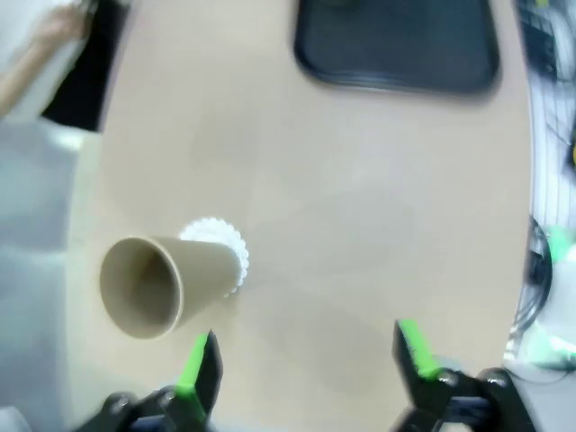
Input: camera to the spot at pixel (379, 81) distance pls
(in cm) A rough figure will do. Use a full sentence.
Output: The z-distance from the camera to the spot at pixel (379, 81) is 35 cm.
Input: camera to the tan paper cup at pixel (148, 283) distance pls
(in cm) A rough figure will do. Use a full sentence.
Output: The z-distance from the camera to the tan paper cup at pixel (148, 283) is 31 cm.
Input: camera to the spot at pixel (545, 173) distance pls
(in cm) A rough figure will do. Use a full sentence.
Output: The z-distance from the camera to the spot at pixel (545, 173) is 44 cm.
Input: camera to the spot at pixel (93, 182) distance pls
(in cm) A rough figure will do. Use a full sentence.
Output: The z-distance from the camera to the spot at pixel (93, 182) is 43 cm.
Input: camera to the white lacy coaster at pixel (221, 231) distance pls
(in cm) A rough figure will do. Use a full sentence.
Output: The z-distance from the camera to the white lacy coaster at pixel (221, 231) is 39 cm.
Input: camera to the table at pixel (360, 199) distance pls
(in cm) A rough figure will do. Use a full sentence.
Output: The z-distance from the camera to the table at pixel (360, 199) is 36 cm.
